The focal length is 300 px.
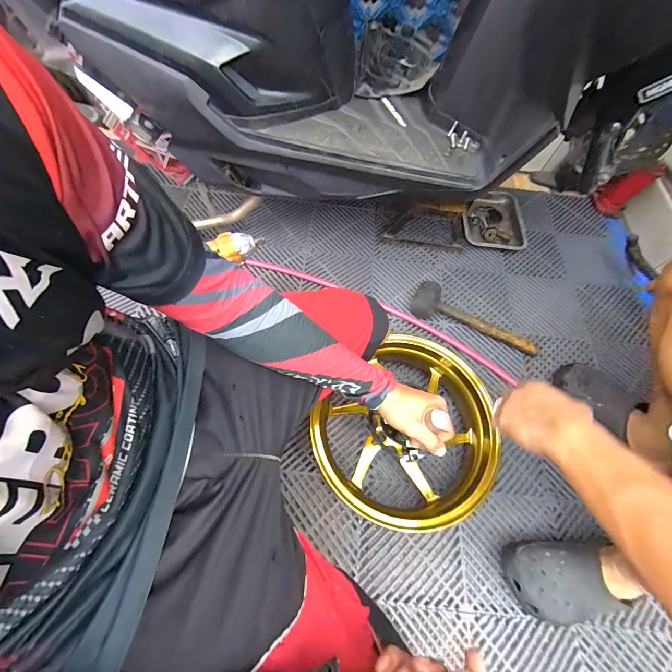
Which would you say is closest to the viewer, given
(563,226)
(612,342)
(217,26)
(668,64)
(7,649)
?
(7,649)

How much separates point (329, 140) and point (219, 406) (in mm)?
482

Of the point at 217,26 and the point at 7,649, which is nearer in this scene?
the point at 7,649

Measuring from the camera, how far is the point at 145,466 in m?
0.334

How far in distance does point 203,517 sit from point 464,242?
923 millimetres

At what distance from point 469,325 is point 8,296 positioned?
80.8cm

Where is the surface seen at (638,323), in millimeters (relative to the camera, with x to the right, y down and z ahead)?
(817, -34, 815)

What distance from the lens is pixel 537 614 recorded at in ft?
1.687

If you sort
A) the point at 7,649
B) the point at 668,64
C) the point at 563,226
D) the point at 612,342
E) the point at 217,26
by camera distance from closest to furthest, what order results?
the point at 7,649 < the point at 217,26 < the point at 668,64 < the point at 612,342 < the point at 563,226

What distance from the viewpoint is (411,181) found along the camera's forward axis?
57.2cm

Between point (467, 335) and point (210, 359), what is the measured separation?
0.641 metres

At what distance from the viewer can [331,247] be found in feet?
2.985

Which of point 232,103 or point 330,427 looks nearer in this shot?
point 232,103

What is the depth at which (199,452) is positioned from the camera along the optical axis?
1.168 ft

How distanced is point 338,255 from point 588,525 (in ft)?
2.782

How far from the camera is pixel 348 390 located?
42.6 cm

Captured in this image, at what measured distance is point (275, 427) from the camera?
38.9 cm

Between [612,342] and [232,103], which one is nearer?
[232,103]

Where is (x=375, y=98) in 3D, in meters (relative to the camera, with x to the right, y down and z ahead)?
(0.081, -0.483, 0.616)

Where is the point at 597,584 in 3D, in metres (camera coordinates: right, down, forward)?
(0.449, 0.426, 0.518)

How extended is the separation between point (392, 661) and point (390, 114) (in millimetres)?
808

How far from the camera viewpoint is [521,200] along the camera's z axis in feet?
3.366

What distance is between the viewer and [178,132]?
0.514m
